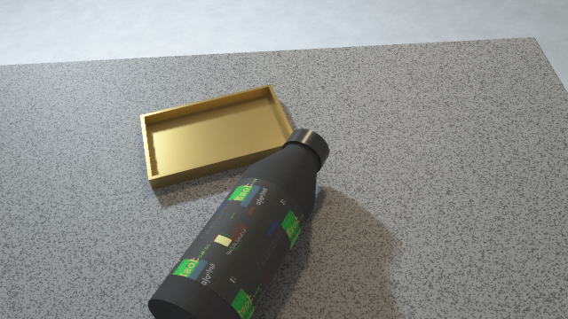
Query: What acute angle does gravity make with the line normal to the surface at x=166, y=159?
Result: 0 degrees
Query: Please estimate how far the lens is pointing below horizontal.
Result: 45 degrees
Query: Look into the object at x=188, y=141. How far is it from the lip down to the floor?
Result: 8 mm
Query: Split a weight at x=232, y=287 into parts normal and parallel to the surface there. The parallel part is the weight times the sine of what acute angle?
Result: 43 degrees
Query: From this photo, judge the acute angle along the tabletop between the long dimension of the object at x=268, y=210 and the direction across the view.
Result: 63 degrees
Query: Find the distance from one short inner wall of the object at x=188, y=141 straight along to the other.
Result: 105 mm
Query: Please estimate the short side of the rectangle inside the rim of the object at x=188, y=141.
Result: 71 mm
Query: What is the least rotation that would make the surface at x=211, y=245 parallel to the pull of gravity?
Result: 82 degrees
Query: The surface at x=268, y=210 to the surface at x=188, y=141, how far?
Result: 137 mm
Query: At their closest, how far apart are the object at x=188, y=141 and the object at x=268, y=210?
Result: 14 mm
